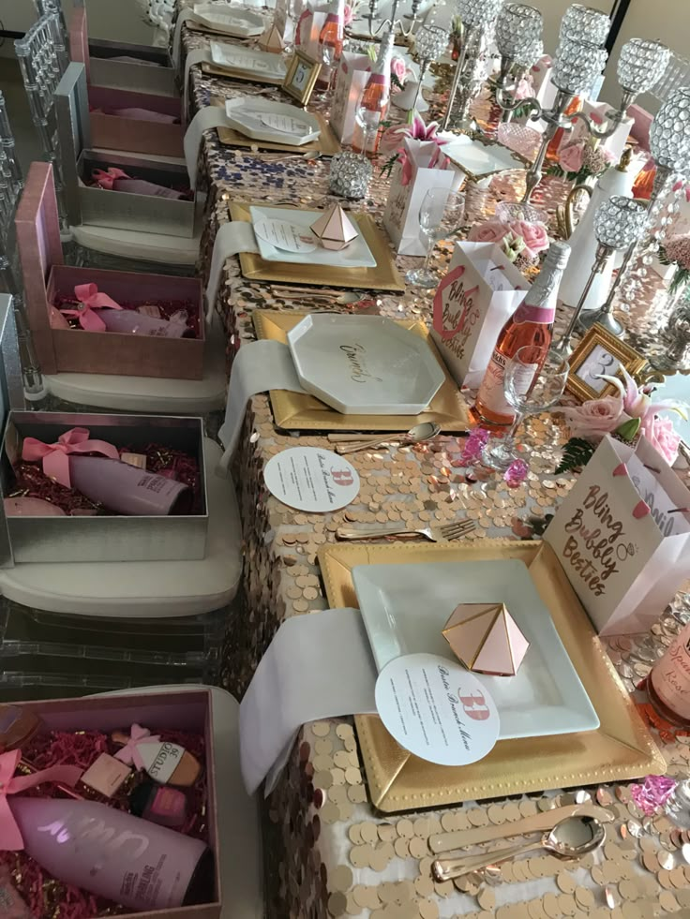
Of the rose gold knife near (x=515, y=826) and pixel (x=165, y=753), the one in front from the camera's view is the rose gold knife near (x=515, y=826).
Of the rose gold gift box near (x=110, y=283) and the gold tray near (x=507, y=756), the one in front from the camera's view is the gold tray.
Of the white square dinner plate near (x=427, y=612) and pixel (x=22, y=423), the one in front from the camera's view is the white square dinner plate near (x=427, y=612).
Of pixel (x=407, y=734) and pixel (x=179, y=747), the one in front from the camera's view is pixel (x=407, y=734).
Straight-line distance, the gold tray near (x=507, y=756) to the rose gold knife near (x=515, y=826): 0.064 m.
